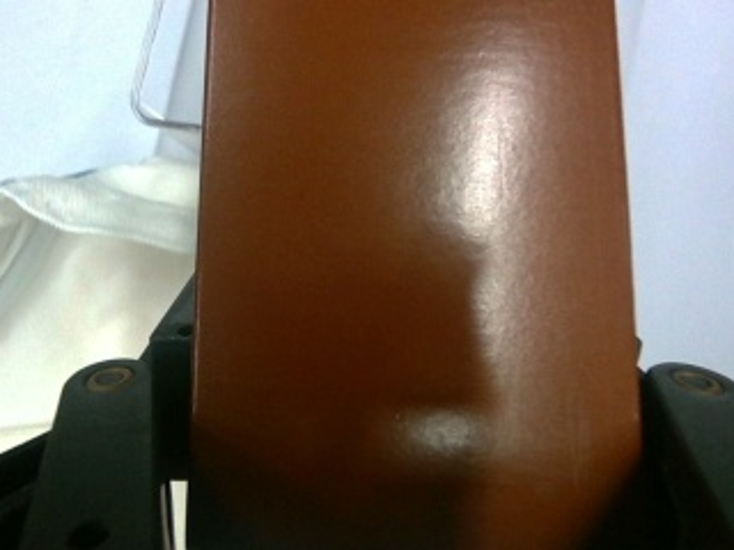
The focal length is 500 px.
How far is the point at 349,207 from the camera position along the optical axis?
70mm

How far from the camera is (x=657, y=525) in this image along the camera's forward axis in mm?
72

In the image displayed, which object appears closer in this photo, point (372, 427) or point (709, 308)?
point (372, 427)

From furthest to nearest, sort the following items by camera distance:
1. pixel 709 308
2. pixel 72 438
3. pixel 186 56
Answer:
pixel 186 56
pixel 709 308
pixel 72 438

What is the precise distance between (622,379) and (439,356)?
0.085 ft

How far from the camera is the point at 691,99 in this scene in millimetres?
236

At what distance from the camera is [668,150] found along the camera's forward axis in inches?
9.27

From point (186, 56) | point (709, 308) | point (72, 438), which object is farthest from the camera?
point (186, 56)

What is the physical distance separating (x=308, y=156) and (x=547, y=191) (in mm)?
34

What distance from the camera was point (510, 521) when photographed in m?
0.07

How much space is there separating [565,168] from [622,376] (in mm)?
30

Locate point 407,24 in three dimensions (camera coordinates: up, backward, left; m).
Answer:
(0.036, -0.072, -0.006)

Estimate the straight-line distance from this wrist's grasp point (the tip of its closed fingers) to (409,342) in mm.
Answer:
45

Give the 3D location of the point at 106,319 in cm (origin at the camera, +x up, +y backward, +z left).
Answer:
(-2.0, -21.7, 11.9)

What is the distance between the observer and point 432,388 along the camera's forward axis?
2.74 inches

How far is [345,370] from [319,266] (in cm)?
1.5

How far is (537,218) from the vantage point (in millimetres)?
72

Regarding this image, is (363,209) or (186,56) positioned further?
(186,56)

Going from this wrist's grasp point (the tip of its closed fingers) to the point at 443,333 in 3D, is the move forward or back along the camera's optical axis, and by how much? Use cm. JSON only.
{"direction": "back", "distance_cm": 4.4}

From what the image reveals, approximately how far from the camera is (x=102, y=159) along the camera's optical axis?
0.26m

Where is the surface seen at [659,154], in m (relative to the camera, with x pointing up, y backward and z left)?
(0.055, -0.236, -0.132)

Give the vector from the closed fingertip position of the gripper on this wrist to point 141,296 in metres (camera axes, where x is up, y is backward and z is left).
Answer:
(-0.002, -0.100, 0.101)

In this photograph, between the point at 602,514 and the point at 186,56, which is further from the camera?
the point at 186,56

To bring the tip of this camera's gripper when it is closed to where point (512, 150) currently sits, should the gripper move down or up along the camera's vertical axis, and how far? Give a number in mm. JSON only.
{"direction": "up", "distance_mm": 25}

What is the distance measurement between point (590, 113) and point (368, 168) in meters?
0.03

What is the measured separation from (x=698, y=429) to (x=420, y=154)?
0.168 ft

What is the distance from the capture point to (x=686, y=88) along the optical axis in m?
0.24
